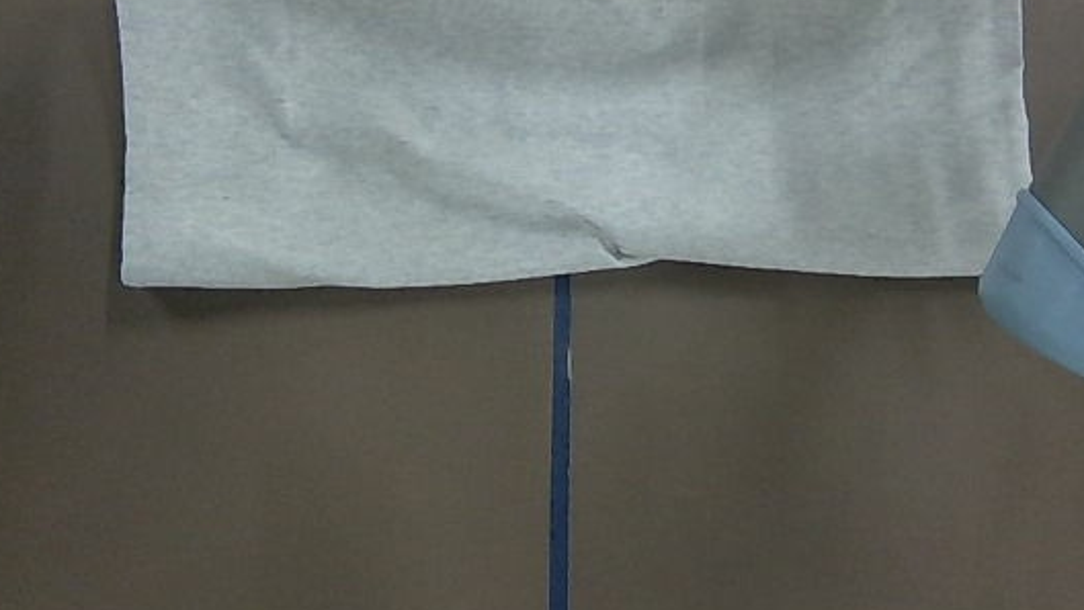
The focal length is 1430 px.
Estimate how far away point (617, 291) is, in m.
0.827
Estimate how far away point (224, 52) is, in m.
0.859
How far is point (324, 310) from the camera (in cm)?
82.4
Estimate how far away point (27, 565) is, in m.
0.766
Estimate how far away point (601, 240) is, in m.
0.816
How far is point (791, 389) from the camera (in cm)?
80.8
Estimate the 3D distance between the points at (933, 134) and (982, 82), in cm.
4.4
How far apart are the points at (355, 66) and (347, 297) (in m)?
0.140
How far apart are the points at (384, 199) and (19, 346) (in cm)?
22.1
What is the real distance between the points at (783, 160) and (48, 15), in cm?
46.2
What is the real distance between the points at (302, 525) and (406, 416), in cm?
8.0
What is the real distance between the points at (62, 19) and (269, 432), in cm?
29.7
